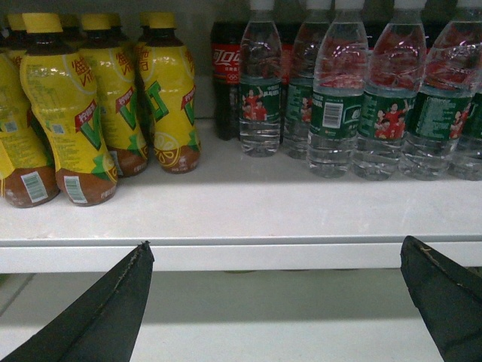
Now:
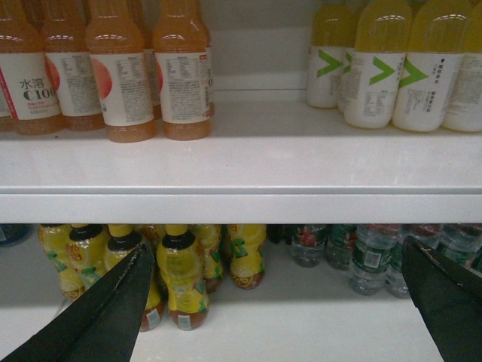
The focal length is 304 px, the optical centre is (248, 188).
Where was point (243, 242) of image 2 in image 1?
[160, 89]
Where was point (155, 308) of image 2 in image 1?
[36, 171]
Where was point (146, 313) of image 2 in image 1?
[20, 174]
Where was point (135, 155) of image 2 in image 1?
out of view
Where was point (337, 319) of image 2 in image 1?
[287, 198]
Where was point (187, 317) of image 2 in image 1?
[76, 178]
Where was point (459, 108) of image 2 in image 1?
out of view
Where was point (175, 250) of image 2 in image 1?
[38, 56]
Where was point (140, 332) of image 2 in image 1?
[19, 209]
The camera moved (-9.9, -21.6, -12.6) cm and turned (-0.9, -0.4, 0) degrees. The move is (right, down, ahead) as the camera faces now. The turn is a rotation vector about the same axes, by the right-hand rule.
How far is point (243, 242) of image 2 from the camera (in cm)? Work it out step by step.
Match in image 1: (160, 89)
Lens distortion: small
With the camera's turn undone = (160, 89) rotated by (0.9, 0.4, 0) degrees = (162, 84)
Parallax in y = 84 - 242 = -158 px
Pixels from centre = 84 - 188 = -104 px
Depth = (focal length * move down - pixels from centre * move ahead) / parallax = (304 * (-21.6) - (-104) * (-12.6)) / (-158) = (-6566.4 - 1310.4) / (-158) = -7876.8 / (-158) = 49.9 cm
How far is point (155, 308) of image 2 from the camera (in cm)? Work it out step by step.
Match in image 1: (36, 171)
Lens distortion: small
With the camera's turn undone = (36, 171) rotated by (0.9, 0.4, 0) degrees = (39, 166)
Parallax in y = 166 - 308 = -142 px
Pixels from centre = 166 - 188 = -22 px
Depth = (focal length * move down - pixels from centre * move ahead) / parallax = (304 * (-21.6) - (-22) * (-12.6)) / (-142) = (-6566.4 - 277.2) / (-142) = -6843.6 / (-142) = 48.2 cm
